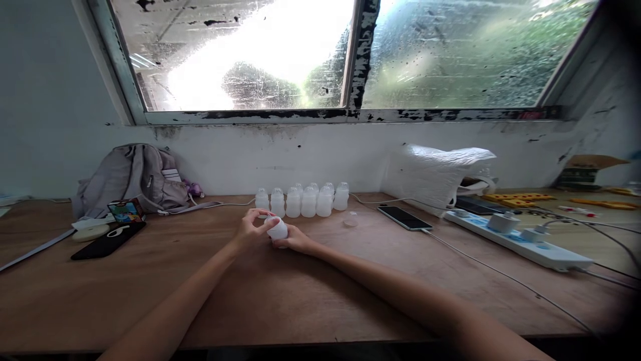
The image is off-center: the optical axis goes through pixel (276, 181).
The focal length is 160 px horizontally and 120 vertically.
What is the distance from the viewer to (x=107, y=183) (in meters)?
0.627

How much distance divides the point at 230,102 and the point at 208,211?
4.405 meters

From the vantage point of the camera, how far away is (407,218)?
2.046 feet

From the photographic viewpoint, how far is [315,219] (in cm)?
53.5

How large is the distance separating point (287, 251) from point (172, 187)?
558 mm

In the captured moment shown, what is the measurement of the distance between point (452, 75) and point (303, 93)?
680.4 centimetres

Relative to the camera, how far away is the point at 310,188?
0.521 meters

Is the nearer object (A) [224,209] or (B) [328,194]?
(B) [328,194]

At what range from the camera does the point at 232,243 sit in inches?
11.78

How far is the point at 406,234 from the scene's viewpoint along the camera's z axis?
17.58 inches

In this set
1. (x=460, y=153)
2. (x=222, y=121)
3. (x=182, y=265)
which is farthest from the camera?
(x=222, y=121)

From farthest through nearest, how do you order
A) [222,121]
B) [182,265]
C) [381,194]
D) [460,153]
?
[381,194], [222,121], [460,153], [182,265]

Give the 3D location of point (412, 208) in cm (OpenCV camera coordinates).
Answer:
(52.5, 13.8, 61.4)

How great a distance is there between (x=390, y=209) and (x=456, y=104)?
2.275 feet

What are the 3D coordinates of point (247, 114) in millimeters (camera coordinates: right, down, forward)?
(-124, -371, 667)

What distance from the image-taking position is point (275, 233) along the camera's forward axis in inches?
14.43

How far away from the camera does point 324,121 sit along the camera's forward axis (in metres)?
0.682

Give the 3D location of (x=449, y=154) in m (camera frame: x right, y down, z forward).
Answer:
(0.562, -0.115, 0.519)

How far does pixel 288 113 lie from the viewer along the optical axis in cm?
66.8

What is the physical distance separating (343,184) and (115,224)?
31.05 inches

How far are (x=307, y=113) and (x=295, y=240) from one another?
0.640m

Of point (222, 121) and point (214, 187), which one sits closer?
point (222, 121)

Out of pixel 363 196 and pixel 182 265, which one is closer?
pixel 182 265
